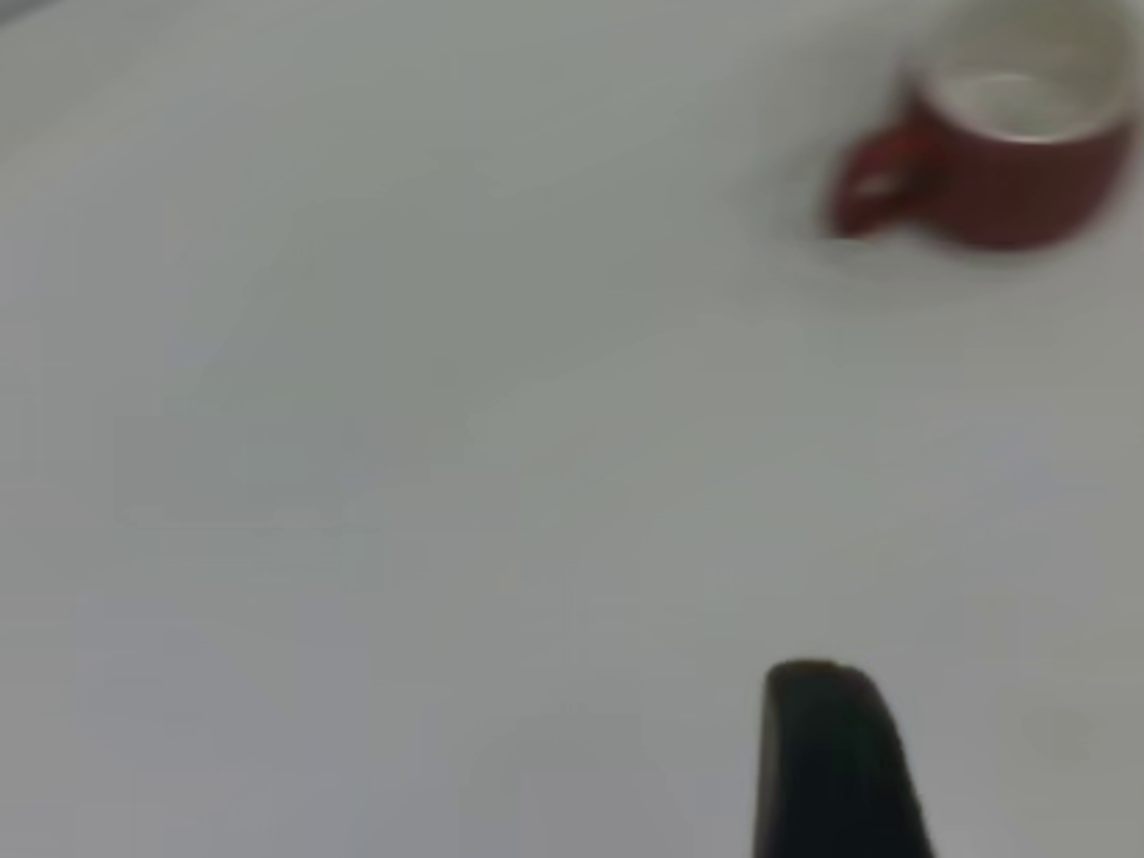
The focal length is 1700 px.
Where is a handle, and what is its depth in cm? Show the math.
Location: (887, 176)
Opposite edges: (831, 206), (935, 154)
Apparent span = sqrt((935 - 831)**2 + (206 - 154)**2) = 116 px
Physical span ~ 4.7 cm
Distance = focal length * physical span / apparent span = 1700 * 4.7 / 116 = 68.9 cm
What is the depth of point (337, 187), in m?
0.740
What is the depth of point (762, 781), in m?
0.106
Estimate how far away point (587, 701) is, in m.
0.637
